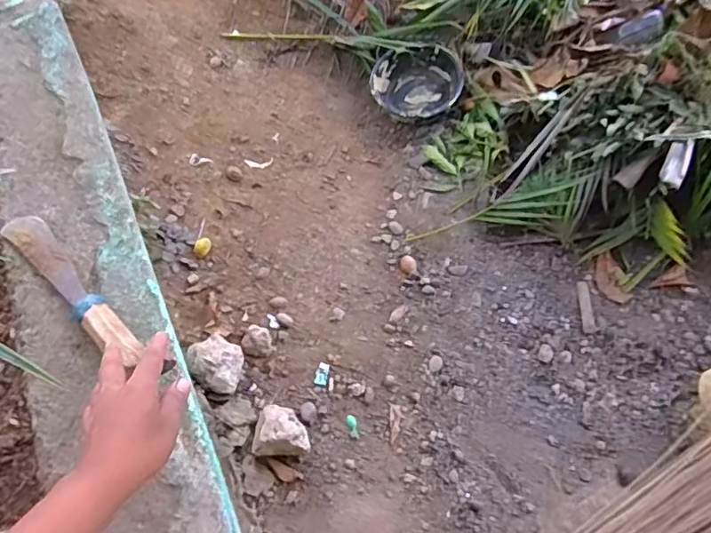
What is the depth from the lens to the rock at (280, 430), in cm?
109.0
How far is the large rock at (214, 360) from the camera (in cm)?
116.5
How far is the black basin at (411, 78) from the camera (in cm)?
155.1
